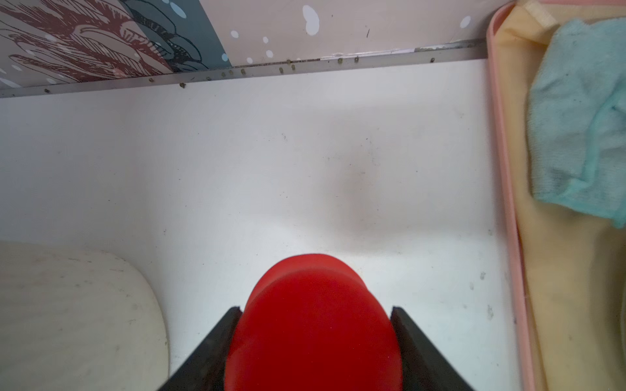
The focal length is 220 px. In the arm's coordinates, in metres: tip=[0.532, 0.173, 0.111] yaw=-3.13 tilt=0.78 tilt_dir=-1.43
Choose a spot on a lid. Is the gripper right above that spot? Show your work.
Lid: at (306, 341)
Going straight down, the gripper lands at: (315, 318)
Gap right in the image ≈ -0.001 m
Gap up in the image ≈ -0.003 m
Image right, in the arm's axes = (cos(yaw), sin(yaw)) = (cos(-3.13), sin(-3.13)) = (-1.000, -0.012)
Image up, in the arm's axes = (-sin(yaw), cos(yaw)) = (0.012, -1.000)
Move = gap right · image right + gap up · image up = -0.001 · (-1.000, -0.012) + (-0.003) · (0.012, -1.000) = (0.001, 0.003) m
Target = tip + move = (0.532, 0.173) + (0.001, 0.003) = (0.533, 0.176) m
Distance to move = √(0.001² + 0.003²) = 0.003 m
Lined up (within 0.02 m)? 0.003 < 0.02, so yes
